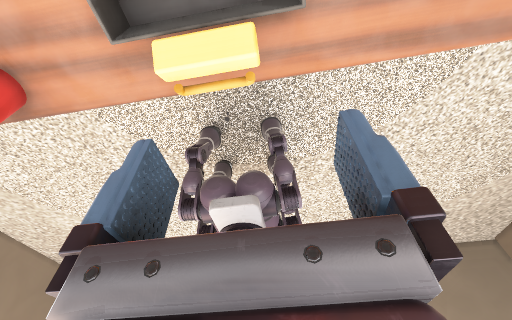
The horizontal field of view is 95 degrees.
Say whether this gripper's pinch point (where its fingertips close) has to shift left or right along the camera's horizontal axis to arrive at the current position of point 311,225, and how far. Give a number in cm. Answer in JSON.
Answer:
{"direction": "right", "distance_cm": 2.0}

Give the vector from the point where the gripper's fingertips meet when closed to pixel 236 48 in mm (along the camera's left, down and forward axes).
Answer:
(14, -96, 81)

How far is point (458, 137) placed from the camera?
140.6 cm

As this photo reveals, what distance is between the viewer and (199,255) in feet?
0.211

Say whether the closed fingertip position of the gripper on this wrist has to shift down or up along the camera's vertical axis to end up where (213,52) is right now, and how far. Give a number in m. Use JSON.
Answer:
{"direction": "up", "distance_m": 0.094}

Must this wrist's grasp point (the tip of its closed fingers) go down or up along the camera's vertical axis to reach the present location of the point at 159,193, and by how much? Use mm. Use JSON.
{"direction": "down", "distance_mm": 22}

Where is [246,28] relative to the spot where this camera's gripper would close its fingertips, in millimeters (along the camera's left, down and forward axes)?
(4, -114, 81)

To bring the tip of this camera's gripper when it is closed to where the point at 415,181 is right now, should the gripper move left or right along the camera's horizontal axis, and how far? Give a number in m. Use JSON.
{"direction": "right", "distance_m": 0.057}

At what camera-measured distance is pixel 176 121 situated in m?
1.285

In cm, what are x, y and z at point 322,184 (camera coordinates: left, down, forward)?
(-47.7, 17.6, 168.4)

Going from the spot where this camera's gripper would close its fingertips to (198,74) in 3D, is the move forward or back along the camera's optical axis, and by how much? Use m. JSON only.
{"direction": "forward", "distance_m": 0.101}

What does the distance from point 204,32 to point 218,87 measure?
52mm

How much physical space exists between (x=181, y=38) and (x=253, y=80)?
77 mm

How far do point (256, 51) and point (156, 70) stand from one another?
0.311ft

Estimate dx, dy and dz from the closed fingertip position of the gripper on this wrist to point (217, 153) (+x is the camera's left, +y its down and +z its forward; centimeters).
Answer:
(23.4, -3.6, 132.3)

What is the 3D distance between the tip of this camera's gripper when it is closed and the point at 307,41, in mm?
229

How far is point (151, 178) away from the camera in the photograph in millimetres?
117

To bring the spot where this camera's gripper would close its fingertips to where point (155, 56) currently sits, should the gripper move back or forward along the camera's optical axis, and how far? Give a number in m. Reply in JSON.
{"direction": "forward", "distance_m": 0.089}

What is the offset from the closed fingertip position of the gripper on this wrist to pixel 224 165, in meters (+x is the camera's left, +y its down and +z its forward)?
(0.186, 0.038, 1.290)

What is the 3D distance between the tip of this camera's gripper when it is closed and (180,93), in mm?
153
